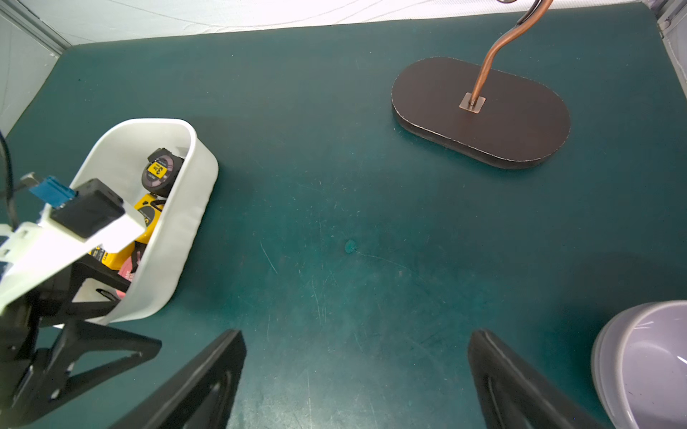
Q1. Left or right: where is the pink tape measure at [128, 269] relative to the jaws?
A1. left

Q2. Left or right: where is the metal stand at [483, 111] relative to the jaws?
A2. right

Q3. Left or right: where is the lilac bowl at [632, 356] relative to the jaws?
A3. right

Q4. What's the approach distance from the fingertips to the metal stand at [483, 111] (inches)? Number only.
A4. 10.7

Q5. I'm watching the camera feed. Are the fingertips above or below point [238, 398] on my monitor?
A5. above

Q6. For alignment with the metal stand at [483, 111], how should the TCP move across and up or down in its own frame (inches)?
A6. 6.7 to the right / 2.1 up

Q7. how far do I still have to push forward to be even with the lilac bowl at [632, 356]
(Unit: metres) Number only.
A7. 0.070

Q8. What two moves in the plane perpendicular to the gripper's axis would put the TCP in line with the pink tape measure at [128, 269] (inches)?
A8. 11.2 to the left / 4.4 down

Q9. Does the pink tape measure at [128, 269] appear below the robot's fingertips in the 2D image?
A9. no

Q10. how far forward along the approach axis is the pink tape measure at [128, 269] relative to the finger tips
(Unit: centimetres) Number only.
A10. 17.4

